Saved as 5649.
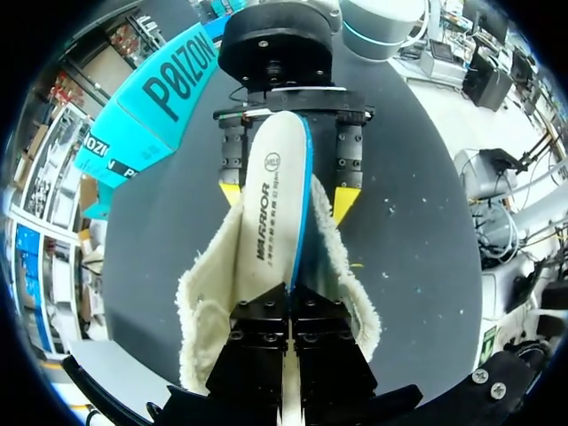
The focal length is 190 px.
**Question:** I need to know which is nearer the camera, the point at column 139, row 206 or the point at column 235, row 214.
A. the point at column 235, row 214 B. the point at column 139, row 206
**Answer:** A. the point at column 235, row 214

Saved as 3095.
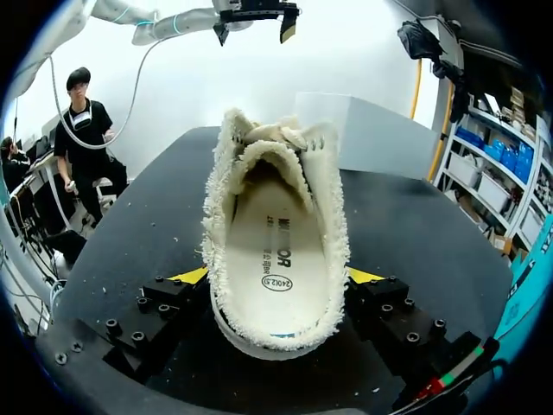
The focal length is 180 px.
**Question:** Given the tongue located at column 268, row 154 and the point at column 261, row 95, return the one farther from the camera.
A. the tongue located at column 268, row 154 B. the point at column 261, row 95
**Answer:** B. the point at column 261, row 95

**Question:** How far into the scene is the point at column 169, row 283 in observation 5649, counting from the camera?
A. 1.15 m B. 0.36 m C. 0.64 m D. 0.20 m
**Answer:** D. 0.20 m

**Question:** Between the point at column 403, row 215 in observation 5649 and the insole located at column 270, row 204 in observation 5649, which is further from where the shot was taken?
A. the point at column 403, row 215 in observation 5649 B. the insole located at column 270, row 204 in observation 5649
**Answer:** A. the point at column 403, row 215 in observation 5649

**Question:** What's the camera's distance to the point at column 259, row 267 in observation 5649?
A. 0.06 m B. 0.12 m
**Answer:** B. 0.12 m

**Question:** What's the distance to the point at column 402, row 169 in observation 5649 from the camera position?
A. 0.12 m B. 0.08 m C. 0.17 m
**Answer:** C. 0.17 m

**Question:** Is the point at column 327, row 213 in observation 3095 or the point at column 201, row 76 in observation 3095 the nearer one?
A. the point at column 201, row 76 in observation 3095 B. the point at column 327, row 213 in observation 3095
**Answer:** B. the point at column 327, row 213 in observation 3095

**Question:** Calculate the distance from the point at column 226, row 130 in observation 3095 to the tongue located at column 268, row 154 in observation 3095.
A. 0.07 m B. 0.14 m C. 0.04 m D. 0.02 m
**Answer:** C. 0.04 m

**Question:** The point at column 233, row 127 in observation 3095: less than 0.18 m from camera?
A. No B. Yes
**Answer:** B. Yes

